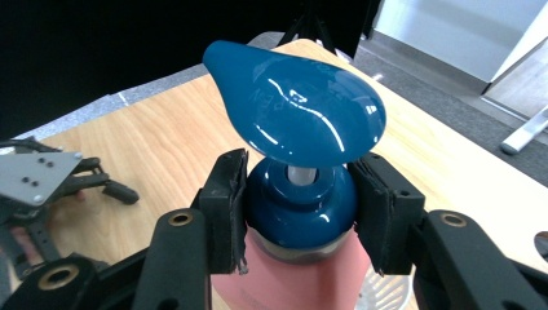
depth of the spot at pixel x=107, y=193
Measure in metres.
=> Roughly 0.340 metres from the viewpoint.
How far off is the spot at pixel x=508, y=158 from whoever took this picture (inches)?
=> It's about 49.1 inches away.
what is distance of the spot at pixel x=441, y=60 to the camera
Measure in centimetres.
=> The spot at pixel x=441, y=60 sits about 159.2 centimetres away.
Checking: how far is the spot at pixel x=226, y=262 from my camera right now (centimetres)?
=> I'd estimate 7.6 centimetres.
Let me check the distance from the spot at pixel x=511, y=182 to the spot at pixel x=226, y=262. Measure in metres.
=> Straight line: 0.458 metres.
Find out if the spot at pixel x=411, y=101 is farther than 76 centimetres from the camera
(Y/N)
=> Y.
